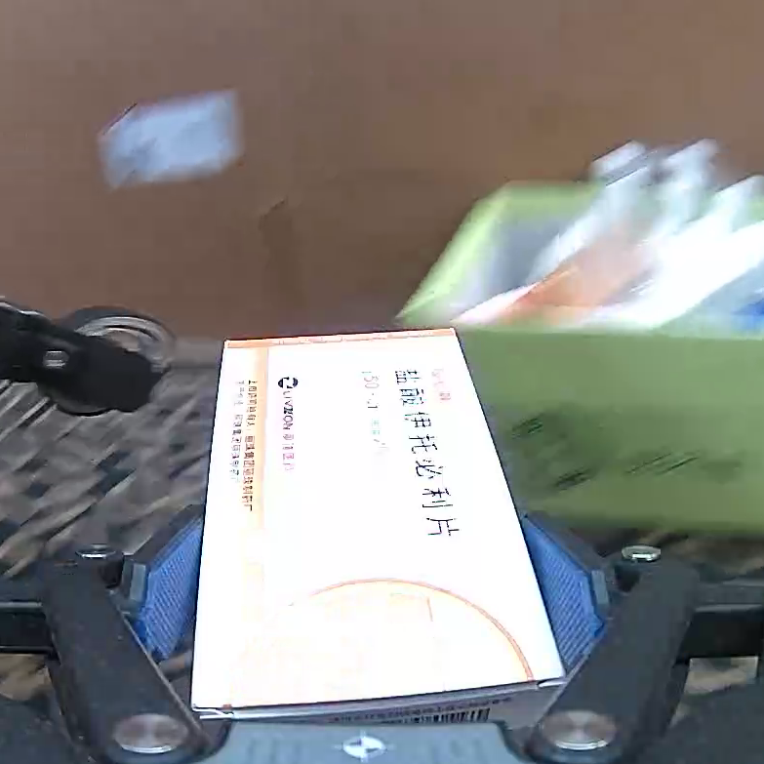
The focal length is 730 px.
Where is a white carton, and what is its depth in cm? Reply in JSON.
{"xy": [363, 572], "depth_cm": 10.2}
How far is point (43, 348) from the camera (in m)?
0.152
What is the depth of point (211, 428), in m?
0.373
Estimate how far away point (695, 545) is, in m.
0.254
